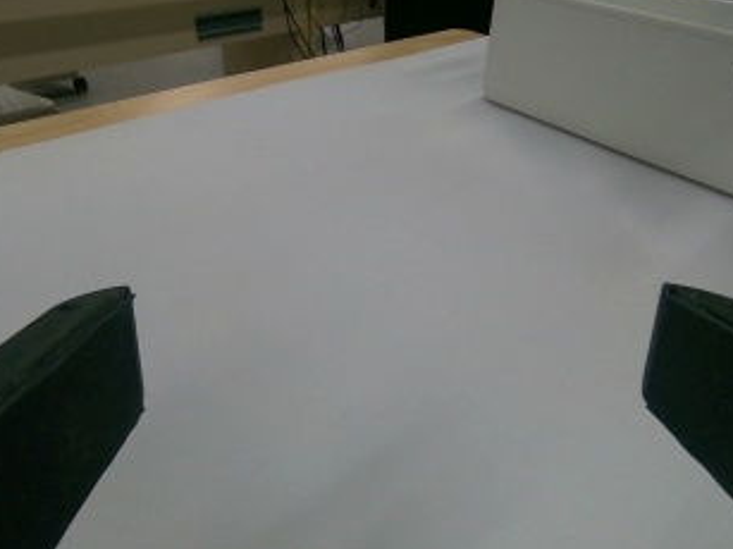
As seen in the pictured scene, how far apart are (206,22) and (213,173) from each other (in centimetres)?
131.2

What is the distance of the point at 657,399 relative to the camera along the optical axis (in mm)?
94

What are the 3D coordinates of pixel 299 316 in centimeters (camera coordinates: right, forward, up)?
(-3.2, 24.2, -2.0)

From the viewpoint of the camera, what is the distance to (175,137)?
0.38m

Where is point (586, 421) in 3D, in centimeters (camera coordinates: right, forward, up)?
(8.6, 20.8, -5.8)

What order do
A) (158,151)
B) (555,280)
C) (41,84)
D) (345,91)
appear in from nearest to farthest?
(555,280) < (158,151) < (345,91) < (41,84)

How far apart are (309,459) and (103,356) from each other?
123 mm

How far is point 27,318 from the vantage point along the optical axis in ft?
0.75

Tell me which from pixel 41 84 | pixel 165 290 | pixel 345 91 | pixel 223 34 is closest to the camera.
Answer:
pixel 165 290

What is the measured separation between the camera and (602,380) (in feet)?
0.74

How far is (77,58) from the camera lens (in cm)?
126.4

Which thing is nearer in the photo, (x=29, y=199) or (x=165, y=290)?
(x=165, y=290)

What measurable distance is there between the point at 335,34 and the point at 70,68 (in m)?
0.83

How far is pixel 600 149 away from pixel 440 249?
0.19 metres

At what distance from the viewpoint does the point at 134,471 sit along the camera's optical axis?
177 millimetres

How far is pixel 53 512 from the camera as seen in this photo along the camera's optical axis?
66 mm

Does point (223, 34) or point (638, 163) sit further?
point (223, 34)

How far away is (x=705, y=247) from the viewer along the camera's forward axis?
0.31 meters

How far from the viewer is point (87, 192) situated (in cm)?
31.2

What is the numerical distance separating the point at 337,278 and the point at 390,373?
65mm

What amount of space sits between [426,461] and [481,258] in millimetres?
129

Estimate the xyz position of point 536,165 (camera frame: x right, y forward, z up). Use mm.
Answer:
(119, 371, 76)

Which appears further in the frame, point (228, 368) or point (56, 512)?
point (228, 368)
